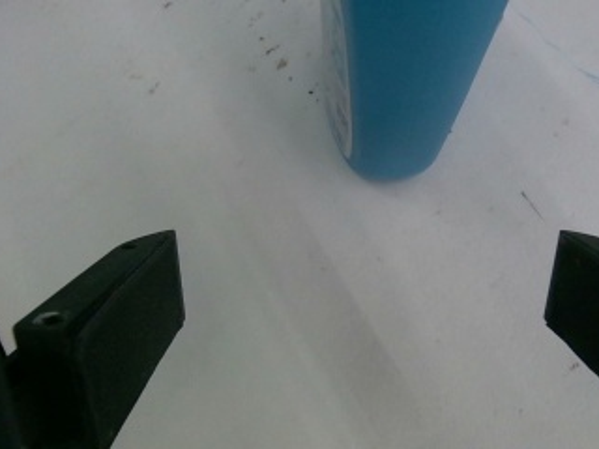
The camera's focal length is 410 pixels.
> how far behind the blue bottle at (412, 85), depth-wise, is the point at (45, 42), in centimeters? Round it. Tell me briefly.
About 12 centimeters.
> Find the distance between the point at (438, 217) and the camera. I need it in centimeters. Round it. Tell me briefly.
About 18 centimeters.
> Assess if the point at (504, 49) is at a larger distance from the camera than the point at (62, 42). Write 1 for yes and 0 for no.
0
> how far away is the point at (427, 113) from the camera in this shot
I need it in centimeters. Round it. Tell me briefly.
Depth: 13 centimeters.
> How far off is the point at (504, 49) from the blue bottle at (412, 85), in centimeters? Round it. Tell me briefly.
It comes to 12 centimeters.
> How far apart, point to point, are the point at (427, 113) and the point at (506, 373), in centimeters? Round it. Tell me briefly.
Around 11 centimeters.
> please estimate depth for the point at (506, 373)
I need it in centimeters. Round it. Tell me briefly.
It's about 17 centimeters away.
